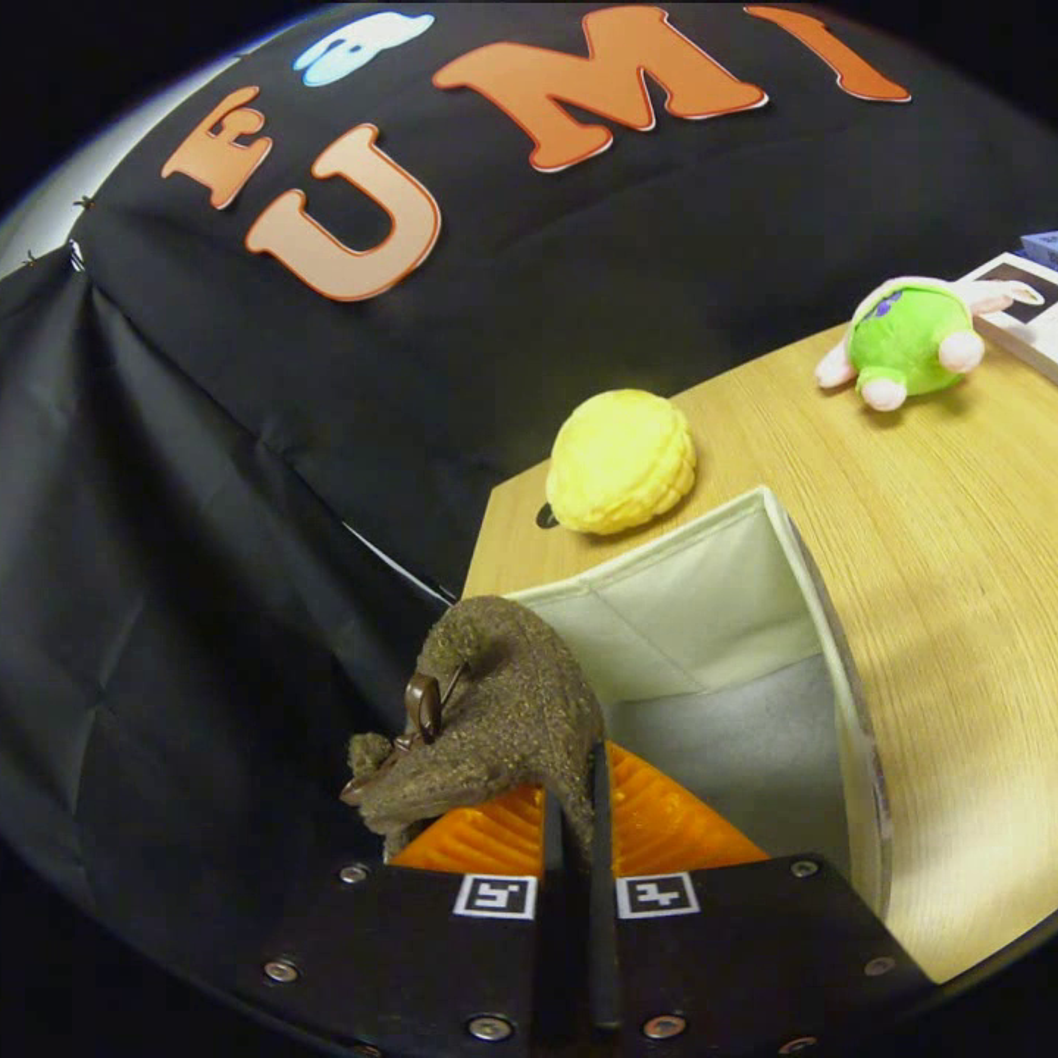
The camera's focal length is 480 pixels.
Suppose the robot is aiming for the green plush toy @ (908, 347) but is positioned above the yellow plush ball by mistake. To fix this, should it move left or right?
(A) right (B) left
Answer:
(A)
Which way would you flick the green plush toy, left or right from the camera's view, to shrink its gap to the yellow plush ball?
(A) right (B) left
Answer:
(B)
